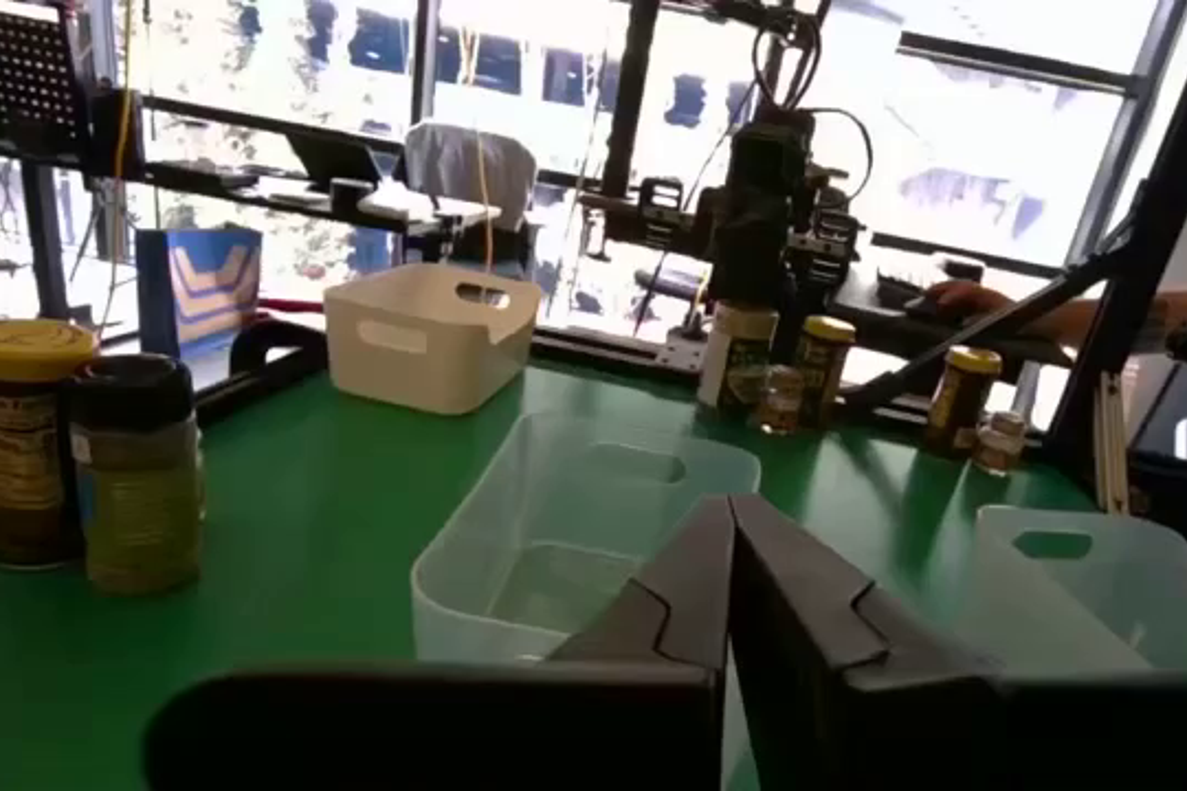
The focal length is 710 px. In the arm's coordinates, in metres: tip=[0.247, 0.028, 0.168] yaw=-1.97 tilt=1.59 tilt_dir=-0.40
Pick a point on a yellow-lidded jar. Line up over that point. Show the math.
Yellow-lidded jar: at (18, 354)
Spot straight below the gripper: below the picture
Error right in the picture ≈ -0.273 m
Error up in the picture ≈ 0.191 m
Picture right, in the arm's axes = (cos(yaw), sin(yaw)) = (cos(-1.97), sin(-1.97)) = (-0.389, -0.921)
Picture up, in the arm's axes = (-sin(yaw), cos(yaw)) = (0.921, -0.389)
Move = error right × picture right + error up × picture up = -0.273 × (-0.389, -0.921) + 0.191 × (0.921, -0.389) = (0.282, 0.177) m
Target = tip + move = (0.247, 0.028) + (0.282, 0.177) = (0.529, 0.205) m
Length of the move = √(0.282² + 0.177²) = 0.333 m
Lined up to begin with (within 0.02 m)? 0.333 ≥ 0.02, so no
